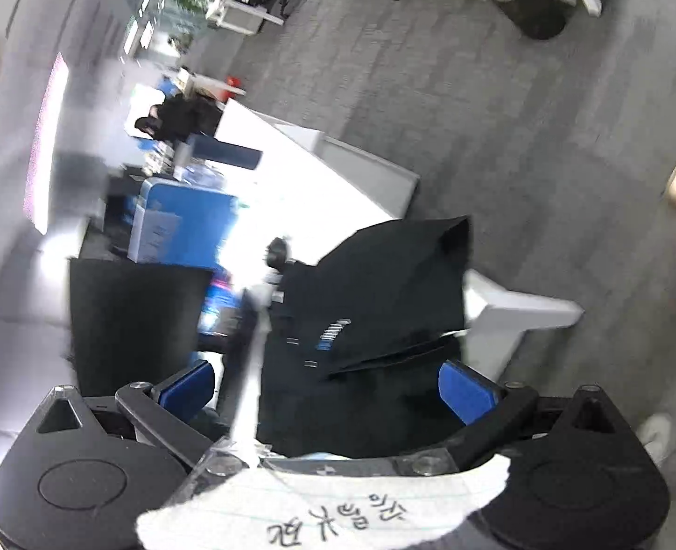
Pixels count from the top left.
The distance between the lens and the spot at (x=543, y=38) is 91.8 centimetres.
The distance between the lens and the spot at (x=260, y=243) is 69.7 centimetres.
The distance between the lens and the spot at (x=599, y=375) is 74.0 centimetres.
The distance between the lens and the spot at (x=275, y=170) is 71.3 centimetres.
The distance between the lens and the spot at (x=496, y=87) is 112.9 centimetres.
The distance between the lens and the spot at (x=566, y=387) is 80.3 centimetres.
